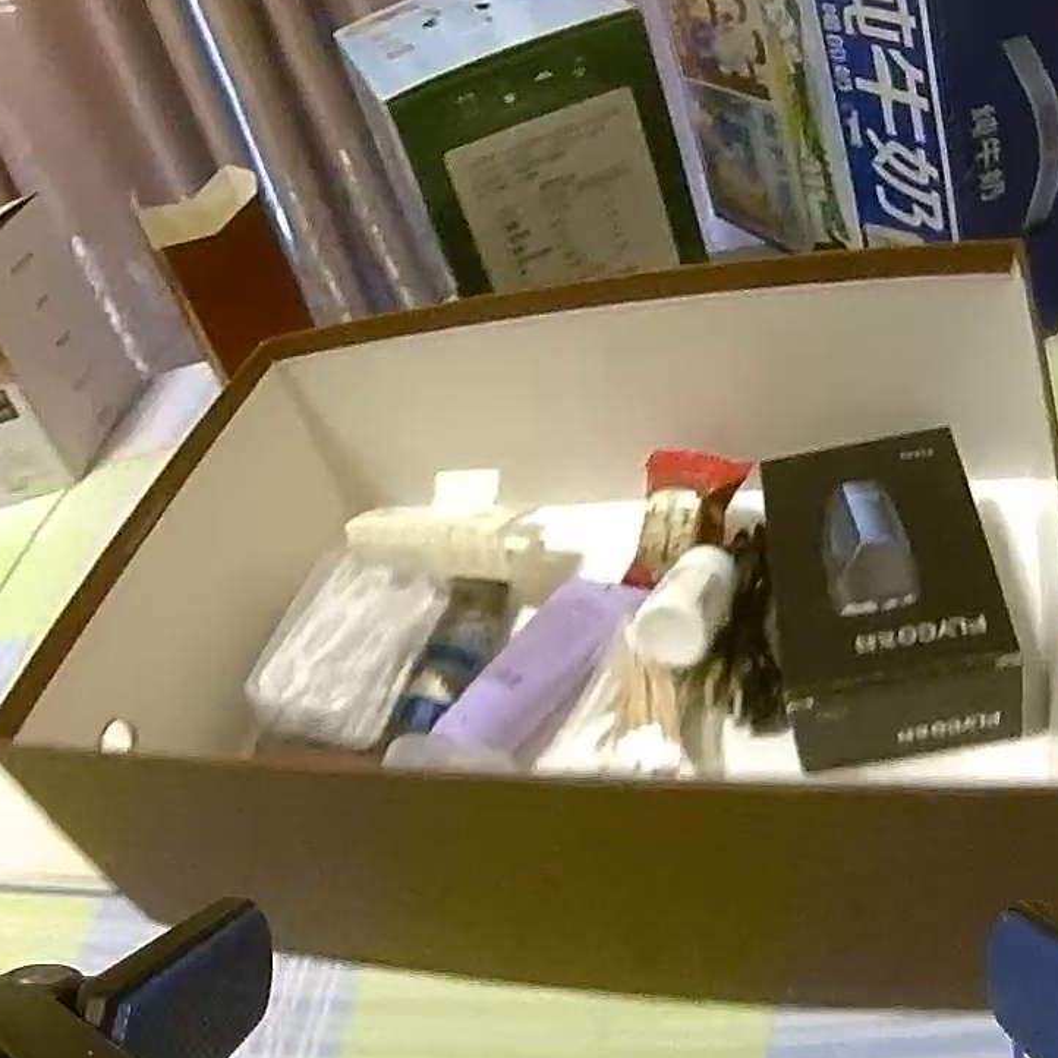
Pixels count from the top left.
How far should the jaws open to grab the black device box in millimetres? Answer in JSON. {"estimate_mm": 78}
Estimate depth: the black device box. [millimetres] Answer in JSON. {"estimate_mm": 360}
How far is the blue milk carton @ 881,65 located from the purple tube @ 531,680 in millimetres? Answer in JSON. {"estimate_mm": 320}
